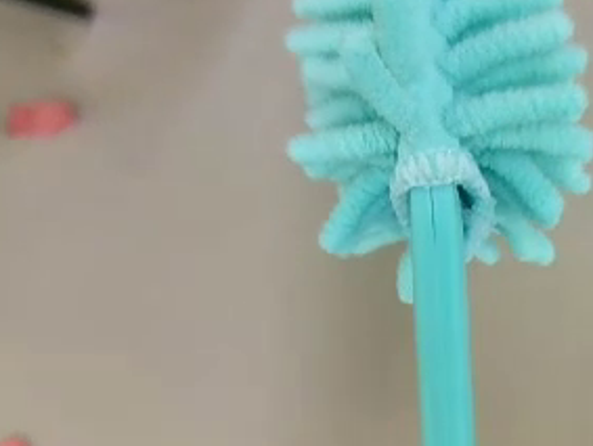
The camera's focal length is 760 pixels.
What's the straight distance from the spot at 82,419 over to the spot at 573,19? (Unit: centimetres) 39.5 centimetres.
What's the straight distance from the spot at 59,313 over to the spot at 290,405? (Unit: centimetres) 15.9 centimetres.
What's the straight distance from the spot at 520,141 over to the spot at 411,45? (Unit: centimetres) 2.7 centimetres.
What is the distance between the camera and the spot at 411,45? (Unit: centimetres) 13.7 centimetres.
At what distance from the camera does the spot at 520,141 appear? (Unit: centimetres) 13.9 centimetres.
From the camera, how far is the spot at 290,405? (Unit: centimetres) 46.0 centimetres.
